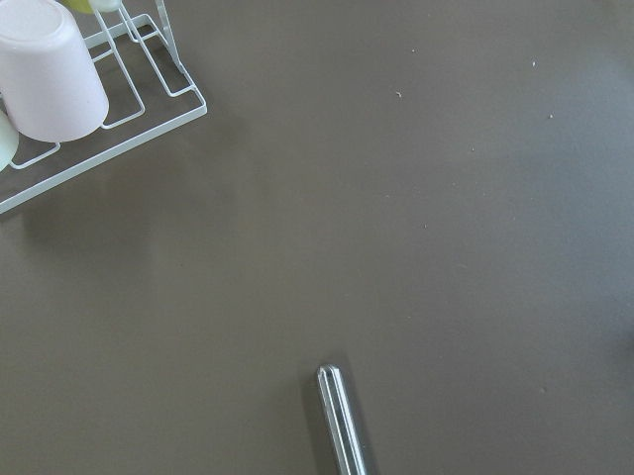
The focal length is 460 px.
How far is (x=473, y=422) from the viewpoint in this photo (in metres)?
0.415

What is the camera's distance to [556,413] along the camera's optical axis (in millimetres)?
426

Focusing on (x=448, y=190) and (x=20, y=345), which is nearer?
(x=20, y=345)

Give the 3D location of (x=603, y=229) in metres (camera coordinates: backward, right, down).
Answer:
(-0.489, 0.304, -0.012)

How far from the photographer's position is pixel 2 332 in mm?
393

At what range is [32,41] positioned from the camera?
1.014ft

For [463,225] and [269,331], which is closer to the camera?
[269,331]

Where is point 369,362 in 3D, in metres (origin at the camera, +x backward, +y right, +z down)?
(-0.421, 0.048, 0.112)

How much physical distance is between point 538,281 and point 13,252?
0.499 m

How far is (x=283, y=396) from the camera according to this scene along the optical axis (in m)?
0.404

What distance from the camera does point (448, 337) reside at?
435mm

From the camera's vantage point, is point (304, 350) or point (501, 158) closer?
point (304, 350)

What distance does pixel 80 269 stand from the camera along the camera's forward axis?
1.366 feet

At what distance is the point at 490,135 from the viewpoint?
0.508 metres

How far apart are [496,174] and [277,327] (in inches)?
11.12

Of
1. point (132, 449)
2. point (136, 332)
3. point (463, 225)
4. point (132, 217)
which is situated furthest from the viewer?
point (463, 225)

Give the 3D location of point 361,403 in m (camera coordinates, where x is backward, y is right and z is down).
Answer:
(-0.409, 0.039, 0.145)

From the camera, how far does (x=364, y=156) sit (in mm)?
482

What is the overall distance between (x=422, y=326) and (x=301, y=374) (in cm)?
12.2

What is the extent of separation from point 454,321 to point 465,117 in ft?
0.747

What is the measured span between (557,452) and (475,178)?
0.273 metres

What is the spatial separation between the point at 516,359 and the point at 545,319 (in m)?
0.052

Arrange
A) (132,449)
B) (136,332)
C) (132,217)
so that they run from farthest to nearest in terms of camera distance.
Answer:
(132,217) > (136,332) > (132,449)
